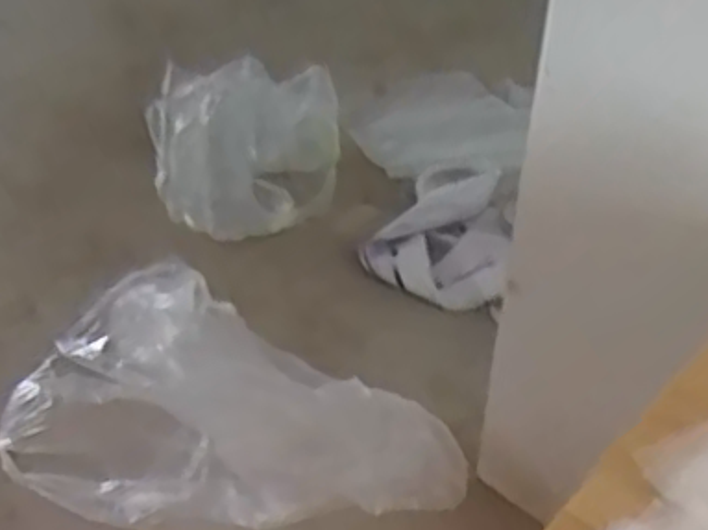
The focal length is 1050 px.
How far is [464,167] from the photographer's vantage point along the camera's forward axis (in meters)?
1.628

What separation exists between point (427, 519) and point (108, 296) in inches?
18.05

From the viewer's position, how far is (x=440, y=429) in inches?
47.46

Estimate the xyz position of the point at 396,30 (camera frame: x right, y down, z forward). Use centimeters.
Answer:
(7.7, -43.5, 205.1)

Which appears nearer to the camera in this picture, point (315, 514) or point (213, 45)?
point (315, 514)

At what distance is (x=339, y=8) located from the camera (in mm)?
2003

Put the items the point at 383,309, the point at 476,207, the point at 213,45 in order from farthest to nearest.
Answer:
the point at 213,45
the point at 476,207
the point at 383,309

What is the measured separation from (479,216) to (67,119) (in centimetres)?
66.1

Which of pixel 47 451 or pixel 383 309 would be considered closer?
pixel 47 451

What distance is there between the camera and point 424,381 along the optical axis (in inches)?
53.34

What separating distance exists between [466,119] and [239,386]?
2.402ft

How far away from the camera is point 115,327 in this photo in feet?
4.091

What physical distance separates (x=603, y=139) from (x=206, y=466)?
2.090 ft

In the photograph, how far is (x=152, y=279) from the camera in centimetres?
124.9

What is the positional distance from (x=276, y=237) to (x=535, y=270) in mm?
605

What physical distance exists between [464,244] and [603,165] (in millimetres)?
578

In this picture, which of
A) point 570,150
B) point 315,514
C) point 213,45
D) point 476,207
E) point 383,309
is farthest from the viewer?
point 213,45

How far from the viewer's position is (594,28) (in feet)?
2.976

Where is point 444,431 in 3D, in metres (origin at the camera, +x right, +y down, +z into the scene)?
(0.104, 0.192, 1.203)

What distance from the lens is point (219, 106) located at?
1.509m

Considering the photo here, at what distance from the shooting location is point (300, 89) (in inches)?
62.16

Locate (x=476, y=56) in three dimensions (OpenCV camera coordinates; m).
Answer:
(0.230, -0.392, 2.080)
